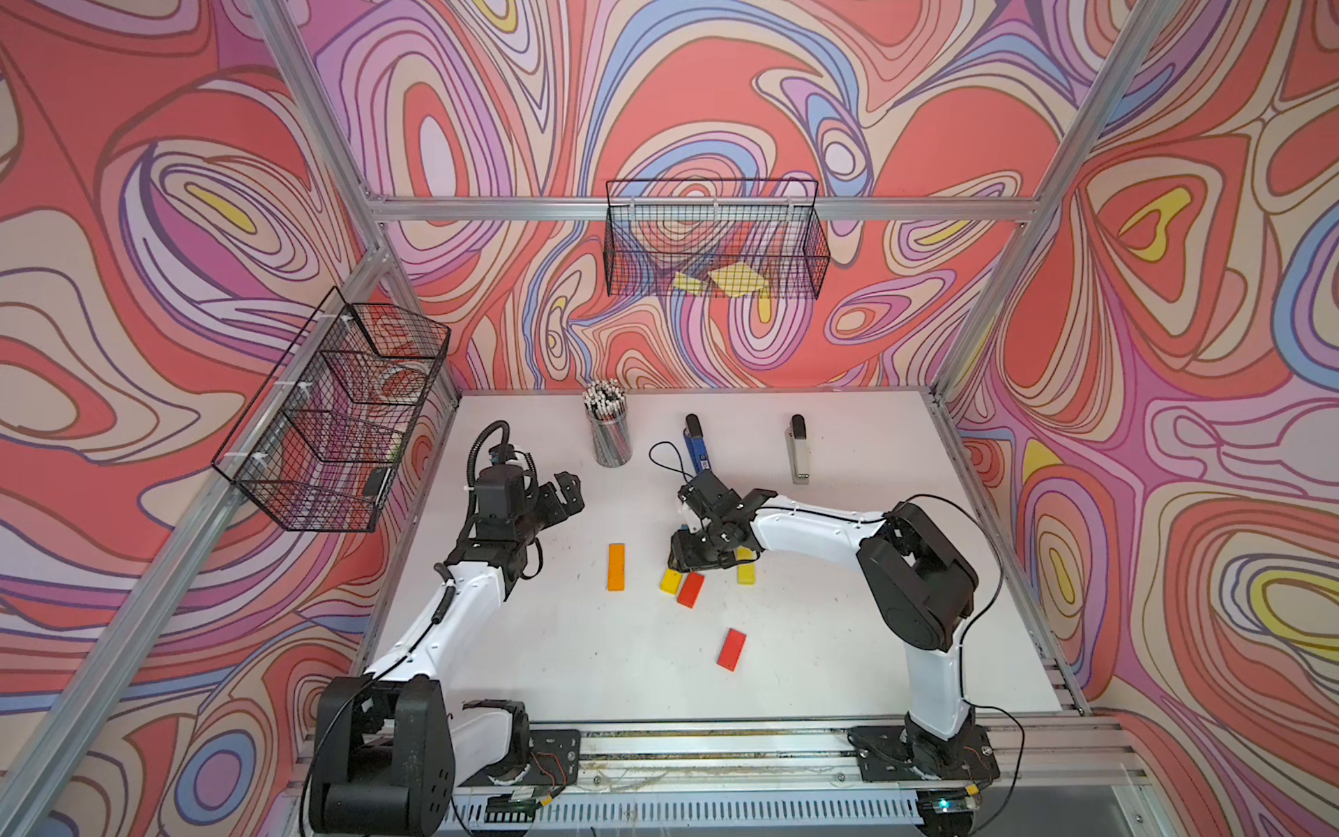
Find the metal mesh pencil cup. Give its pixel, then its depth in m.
(606, 402), 0.956 m
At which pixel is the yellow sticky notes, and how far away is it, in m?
(740, 280), 0.929 m
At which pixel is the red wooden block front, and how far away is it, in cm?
(728, 658), 83.8 cm
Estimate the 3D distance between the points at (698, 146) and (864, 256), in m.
0.395
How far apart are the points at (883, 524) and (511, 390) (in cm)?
97.7
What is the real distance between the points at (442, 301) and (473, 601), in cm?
75.2
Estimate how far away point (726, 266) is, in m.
0.914
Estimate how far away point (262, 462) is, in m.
0.646
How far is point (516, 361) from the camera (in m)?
1.199
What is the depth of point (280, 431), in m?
0.684
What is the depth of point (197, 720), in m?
0.594
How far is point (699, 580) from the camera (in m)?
0.923
